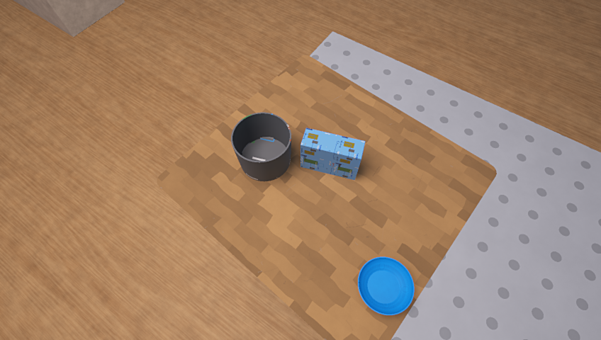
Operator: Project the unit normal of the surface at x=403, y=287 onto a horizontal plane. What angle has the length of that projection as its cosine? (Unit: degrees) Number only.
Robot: 52
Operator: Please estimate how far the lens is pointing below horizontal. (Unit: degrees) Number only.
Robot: 62
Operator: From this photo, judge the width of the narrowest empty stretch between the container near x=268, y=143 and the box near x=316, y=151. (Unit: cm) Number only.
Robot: 1.8
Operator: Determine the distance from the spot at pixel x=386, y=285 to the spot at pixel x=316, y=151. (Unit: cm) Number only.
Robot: 23.5
